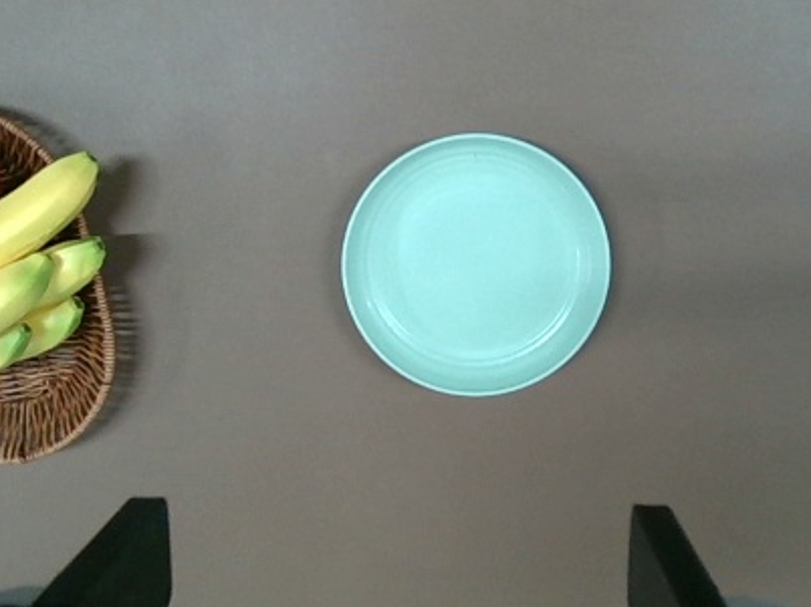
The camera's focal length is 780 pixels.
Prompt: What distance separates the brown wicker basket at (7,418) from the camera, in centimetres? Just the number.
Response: 61.6

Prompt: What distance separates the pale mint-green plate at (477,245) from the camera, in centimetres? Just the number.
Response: 59.9

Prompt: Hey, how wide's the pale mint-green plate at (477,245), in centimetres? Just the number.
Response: 19.9

